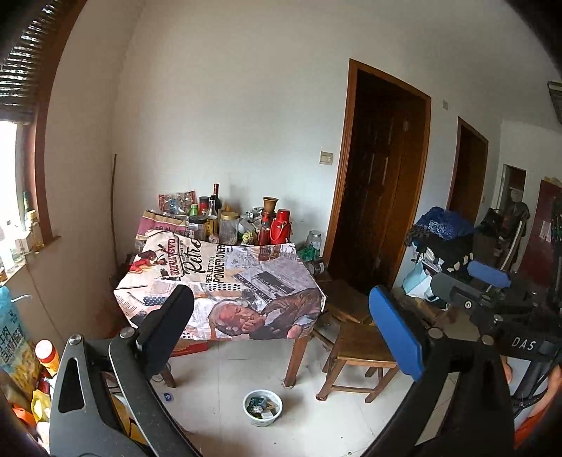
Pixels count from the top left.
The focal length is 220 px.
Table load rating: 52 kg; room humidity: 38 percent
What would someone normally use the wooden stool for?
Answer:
Sitting on
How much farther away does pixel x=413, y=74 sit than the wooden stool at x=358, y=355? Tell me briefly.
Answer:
By about 0.415 metres.
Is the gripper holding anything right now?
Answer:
No, its jaws are open and nothing is between them.
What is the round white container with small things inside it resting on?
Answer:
The tiled floor
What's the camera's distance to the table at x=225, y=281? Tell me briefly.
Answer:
I'd estimate 0.757 metres.
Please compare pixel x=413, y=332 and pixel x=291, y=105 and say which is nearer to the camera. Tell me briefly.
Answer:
Pixel x=413, y=332 is nearer the lens.
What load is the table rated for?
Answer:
52 kg
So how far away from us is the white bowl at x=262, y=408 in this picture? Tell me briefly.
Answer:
It's about 0.739 metres away.
